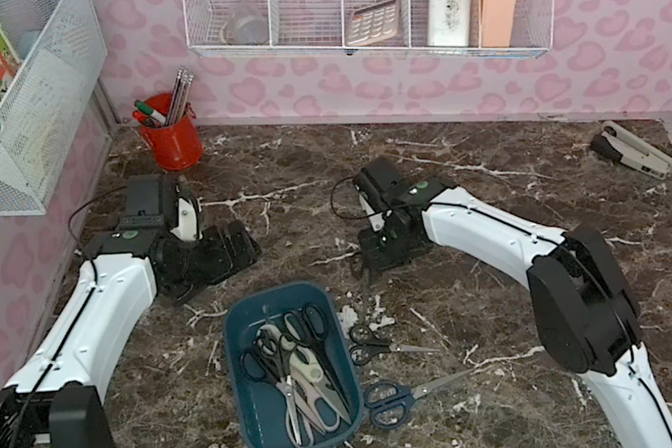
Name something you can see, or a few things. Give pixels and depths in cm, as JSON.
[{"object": "black scissors", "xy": [307, 325], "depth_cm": 92.9}, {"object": "beige kitchen scissors", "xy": [297, 356], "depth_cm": 90.0}, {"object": "pink handled scissors", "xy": [323, 413], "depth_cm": 85.7}, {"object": "red pen cup", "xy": [175, 144], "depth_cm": 116.1}, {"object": "blue handled scissors", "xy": [386, 402], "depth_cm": 86.6}, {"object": "tape roll in basket", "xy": [241, 30], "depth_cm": 94.9}]
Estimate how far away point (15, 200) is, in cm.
80.0
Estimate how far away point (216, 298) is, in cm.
98.4
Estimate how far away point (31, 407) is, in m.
0.434
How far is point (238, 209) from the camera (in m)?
1.099
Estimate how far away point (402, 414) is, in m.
0.862
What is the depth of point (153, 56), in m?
1.154
